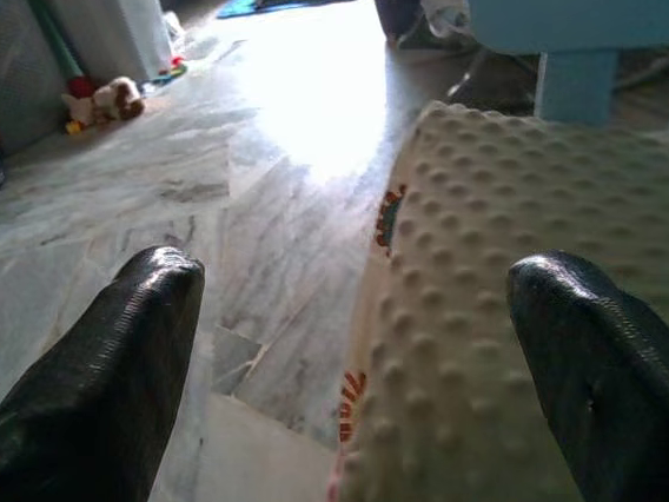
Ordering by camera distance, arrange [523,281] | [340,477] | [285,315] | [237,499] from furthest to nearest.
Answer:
[285,315] → [237,499] → [340,477] → [523,281]

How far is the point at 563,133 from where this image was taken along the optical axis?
1.016ft

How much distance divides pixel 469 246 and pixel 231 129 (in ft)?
3.909

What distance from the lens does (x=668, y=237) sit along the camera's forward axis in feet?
0.750

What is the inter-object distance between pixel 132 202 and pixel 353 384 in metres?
1.048

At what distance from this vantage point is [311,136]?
1221mm

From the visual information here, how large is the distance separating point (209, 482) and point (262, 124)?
94.6 centimetres

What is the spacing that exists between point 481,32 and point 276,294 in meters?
0.610

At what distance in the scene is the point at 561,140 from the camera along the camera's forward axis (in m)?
0.303

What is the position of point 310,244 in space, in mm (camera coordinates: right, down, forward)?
(-46, -12, 928)

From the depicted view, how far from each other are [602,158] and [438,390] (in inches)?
7.24

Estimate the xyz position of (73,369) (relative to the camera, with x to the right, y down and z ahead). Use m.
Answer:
(-0.033, 0.015, 0.060)

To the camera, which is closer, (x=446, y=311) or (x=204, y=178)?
(x=446, y=311)

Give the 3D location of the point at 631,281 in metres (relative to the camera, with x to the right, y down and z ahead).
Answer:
(0.131, 0.013, 0.212)

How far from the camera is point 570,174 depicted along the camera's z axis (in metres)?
0.274

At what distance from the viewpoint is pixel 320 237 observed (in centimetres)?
93.6

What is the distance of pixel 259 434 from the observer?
0.674 meters

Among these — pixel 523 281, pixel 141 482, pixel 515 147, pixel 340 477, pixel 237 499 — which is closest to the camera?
pixel 141 482

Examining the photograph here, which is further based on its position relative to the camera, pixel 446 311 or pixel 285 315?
pixel 285 315

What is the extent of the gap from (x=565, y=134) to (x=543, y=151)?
3.0cm

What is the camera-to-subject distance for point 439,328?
0.691 ft

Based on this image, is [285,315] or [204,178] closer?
[285,315]

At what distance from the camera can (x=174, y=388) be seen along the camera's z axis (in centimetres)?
8.2
